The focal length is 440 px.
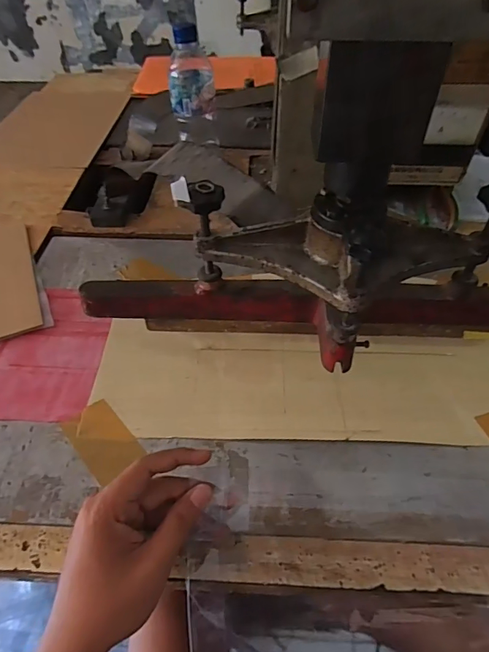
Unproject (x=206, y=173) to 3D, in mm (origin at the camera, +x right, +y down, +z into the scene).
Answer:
(-39, -159, 455)

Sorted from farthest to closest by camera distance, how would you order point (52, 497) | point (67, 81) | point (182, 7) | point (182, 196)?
1. point (182, 7)
2. point (67, 81)
3. point (52, 497)
4. point (182, 196)

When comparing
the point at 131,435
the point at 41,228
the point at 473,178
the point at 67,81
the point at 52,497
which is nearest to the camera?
the point at 52,497

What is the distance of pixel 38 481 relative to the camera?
0.39m

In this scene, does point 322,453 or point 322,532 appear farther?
point 322,453

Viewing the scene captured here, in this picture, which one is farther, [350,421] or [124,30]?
[124,30]

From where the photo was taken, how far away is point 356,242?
0.971ft

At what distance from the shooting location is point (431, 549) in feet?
1.15

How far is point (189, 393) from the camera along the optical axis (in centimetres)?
44.8

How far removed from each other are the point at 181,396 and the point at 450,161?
1.526ft

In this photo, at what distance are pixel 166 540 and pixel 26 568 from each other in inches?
5.14

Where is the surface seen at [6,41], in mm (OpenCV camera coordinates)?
(-861, -1029, 1575)

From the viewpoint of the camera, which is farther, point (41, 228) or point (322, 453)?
point (41, 228)

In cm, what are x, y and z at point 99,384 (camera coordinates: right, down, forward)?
(-15.1, 6.1, 45.4)

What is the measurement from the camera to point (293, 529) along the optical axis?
0.36 meters

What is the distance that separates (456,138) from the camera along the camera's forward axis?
55.1 cm

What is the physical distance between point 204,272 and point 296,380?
14.9 centimetres

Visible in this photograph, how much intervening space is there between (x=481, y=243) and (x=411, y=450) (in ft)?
0.64

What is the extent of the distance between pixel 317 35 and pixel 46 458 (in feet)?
1.29

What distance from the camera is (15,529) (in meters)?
0.36

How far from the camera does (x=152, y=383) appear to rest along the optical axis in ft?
1.49

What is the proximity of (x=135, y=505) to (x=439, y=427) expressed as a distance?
288mm

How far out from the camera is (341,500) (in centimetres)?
37.2
